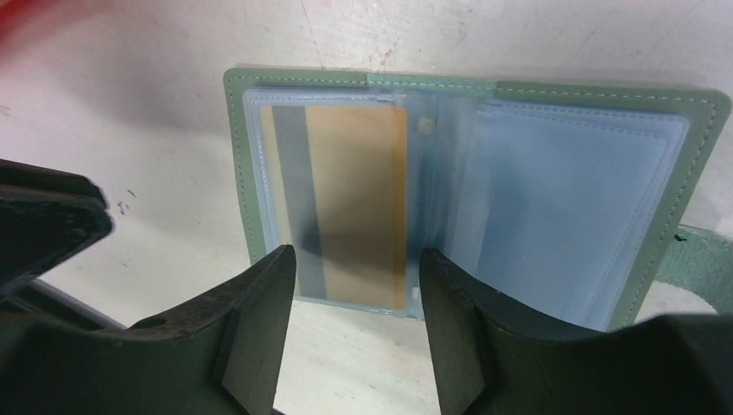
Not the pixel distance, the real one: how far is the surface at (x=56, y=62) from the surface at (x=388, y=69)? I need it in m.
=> 0.16 metres.
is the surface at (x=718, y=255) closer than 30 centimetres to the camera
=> Yes.
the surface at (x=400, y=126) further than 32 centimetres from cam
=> No.
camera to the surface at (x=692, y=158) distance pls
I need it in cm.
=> 11 centimetres.
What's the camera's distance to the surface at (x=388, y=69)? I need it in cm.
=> 13 centimetres.
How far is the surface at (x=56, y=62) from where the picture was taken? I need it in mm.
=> 177 millimetres.
